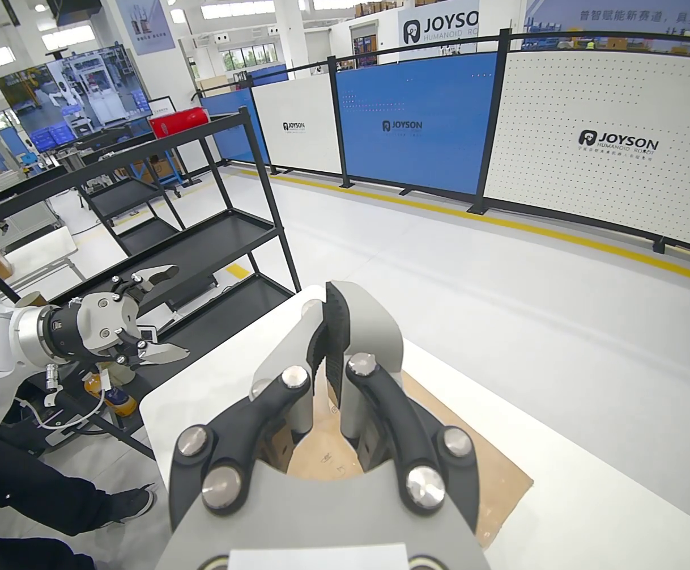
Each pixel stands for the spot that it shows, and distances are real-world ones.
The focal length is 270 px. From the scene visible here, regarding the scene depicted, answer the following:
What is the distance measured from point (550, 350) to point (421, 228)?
1.228 metres

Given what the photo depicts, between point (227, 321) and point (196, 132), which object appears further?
point (227, 321)

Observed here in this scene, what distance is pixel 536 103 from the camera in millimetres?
1696

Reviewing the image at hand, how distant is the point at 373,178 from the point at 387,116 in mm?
595

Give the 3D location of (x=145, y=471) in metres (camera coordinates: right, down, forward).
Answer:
(-0.850, 0.800, 1.107)

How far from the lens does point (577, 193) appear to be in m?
1.792

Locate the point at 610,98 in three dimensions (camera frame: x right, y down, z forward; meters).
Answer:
(1.504, -1.053, 1.444)

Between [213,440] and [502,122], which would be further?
[502,122]

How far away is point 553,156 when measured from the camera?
178.2 cm

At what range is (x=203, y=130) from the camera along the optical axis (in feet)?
2.207

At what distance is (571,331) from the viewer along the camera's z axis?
1312 millimetres

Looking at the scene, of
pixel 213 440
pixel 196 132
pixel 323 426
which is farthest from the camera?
pixel 196 132

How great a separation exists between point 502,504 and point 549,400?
1048 millimetres

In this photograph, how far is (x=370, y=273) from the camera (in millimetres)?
1828

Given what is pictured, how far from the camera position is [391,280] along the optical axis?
1.741 metres

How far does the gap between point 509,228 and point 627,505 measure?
1982mm

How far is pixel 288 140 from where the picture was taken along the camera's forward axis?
10.411 ft

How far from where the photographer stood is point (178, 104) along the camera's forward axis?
3.083m

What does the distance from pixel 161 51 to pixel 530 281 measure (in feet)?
13.624

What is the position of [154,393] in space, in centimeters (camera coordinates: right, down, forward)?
(-46.5, 27.0, 64.8)

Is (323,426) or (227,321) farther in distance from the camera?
(227,321)

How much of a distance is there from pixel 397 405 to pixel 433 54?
2.698 meters

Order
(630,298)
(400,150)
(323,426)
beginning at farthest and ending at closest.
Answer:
(400,150)
(630,298)
(323,426)
